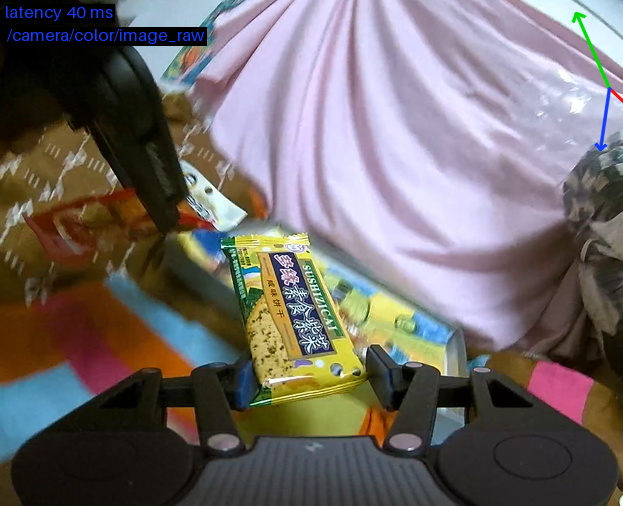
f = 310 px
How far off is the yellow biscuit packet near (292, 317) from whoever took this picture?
13.6 centimetres

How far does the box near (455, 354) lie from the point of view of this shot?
36.7 centimetres

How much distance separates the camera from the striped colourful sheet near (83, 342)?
19.0 centimetres

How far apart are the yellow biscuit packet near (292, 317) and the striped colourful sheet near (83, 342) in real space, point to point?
18.6 centimetres

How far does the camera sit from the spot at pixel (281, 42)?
57.4 centimetres

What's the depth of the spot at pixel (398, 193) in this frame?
51.2 centimetres

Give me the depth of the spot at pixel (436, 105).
50.9 centimetres

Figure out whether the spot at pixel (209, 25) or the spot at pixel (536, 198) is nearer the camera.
The spot at pixel (536, 198)

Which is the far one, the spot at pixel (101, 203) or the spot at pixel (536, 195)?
The spot at pixel (536, 195)

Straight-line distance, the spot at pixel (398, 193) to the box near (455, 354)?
28.1 centimetres

